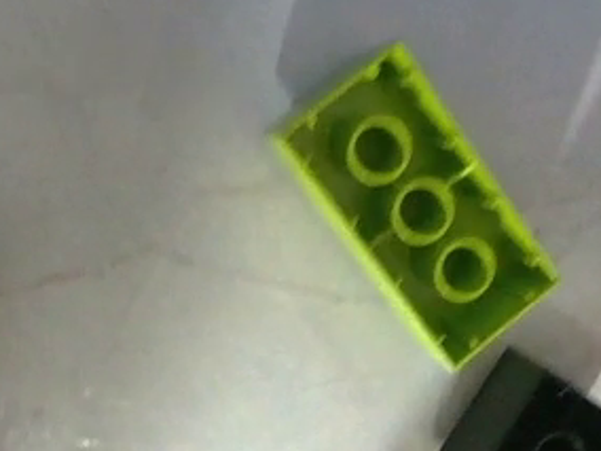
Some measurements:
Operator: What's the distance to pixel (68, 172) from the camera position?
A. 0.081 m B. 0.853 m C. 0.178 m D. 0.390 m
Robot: C
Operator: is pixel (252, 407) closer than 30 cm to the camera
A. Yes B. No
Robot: A
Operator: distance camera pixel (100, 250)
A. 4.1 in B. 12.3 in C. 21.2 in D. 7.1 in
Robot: D
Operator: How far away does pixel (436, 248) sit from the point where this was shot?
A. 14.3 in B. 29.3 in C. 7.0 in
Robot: C
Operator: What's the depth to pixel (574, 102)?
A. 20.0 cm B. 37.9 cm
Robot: A
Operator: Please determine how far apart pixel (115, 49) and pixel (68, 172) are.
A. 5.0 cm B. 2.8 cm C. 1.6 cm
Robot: B
